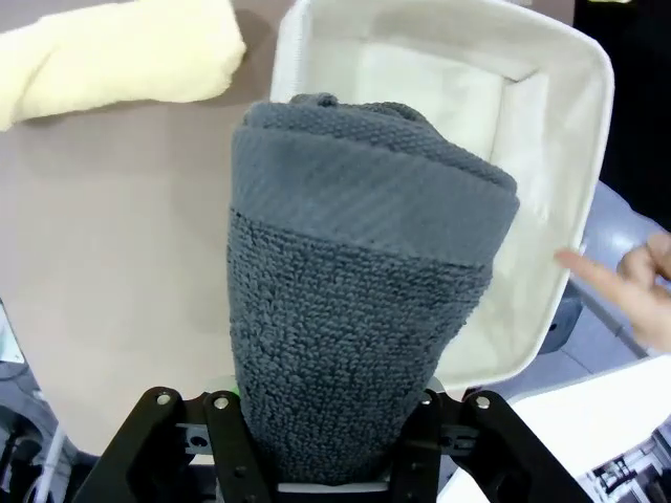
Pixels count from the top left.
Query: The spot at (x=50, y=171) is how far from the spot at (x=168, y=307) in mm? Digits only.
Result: 172
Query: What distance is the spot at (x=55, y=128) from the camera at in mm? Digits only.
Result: 244
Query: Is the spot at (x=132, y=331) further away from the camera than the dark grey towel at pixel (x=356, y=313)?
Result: yes
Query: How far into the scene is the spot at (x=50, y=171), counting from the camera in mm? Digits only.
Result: 259
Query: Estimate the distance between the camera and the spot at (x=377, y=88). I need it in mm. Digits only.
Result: 286
